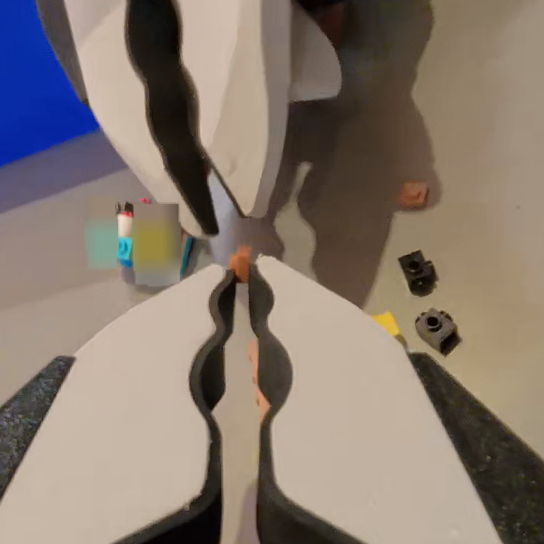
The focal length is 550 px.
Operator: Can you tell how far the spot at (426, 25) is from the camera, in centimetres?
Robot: 23.8 centimetres
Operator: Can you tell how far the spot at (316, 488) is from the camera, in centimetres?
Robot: 7.1 centimetres
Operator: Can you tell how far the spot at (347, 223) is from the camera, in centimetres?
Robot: 20.5 centimetres
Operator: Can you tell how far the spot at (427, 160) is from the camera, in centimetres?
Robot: 20.6 centimetres
